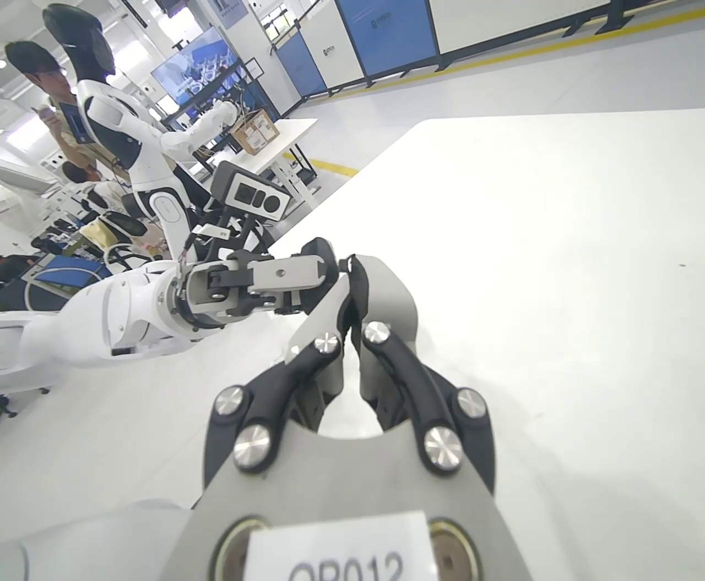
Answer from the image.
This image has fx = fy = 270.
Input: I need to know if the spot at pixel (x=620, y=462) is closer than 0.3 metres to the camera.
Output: Yes.
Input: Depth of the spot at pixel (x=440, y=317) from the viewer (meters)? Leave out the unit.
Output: 0.29
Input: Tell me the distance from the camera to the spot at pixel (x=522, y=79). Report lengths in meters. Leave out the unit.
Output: 1.83
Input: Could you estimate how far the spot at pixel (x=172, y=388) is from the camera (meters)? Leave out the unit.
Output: 1.64
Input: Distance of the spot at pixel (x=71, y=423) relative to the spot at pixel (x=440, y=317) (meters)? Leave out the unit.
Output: 3.20
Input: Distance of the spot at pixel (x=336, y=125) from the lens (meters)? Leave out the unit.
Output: 3.36
